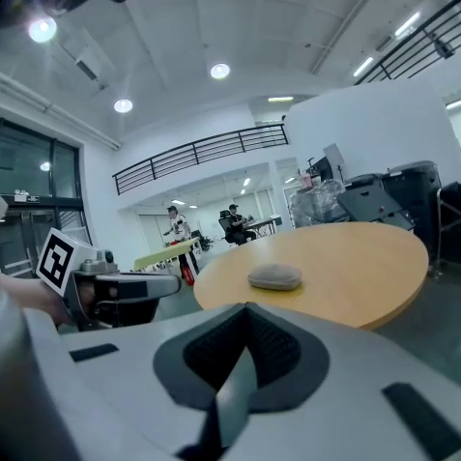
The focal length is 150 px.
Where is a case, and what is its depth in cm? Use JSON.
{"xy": [273, 276], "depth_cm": 39.3}
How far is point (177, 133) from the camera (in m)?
3.984
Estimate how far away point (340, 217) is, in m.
1.398
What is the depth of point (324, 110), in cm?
220.0
